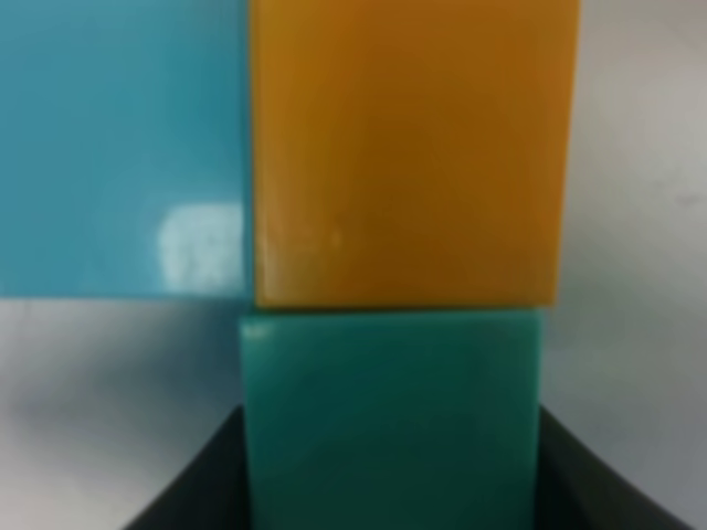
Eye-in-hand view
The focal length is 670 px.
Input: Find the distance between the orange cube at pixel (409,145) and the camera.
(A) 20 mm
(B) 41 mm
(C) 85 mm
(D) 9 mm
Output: C
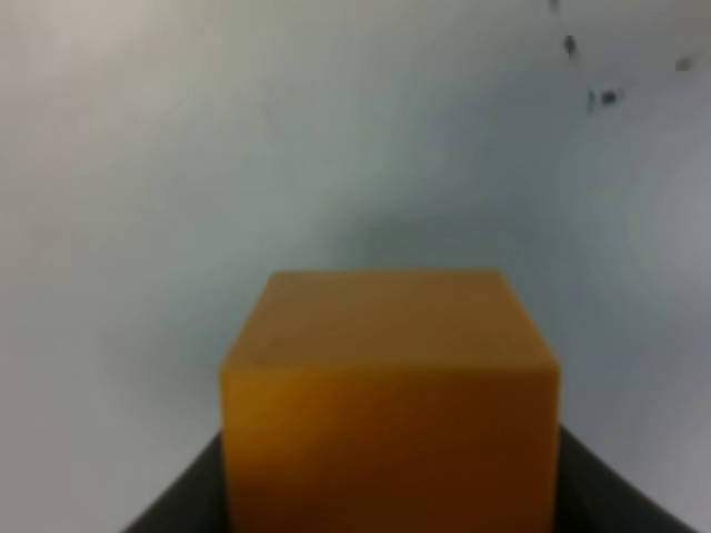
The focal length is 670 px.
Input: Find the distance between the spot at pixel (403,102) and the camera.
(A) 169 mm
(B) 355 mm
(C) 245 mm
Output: A
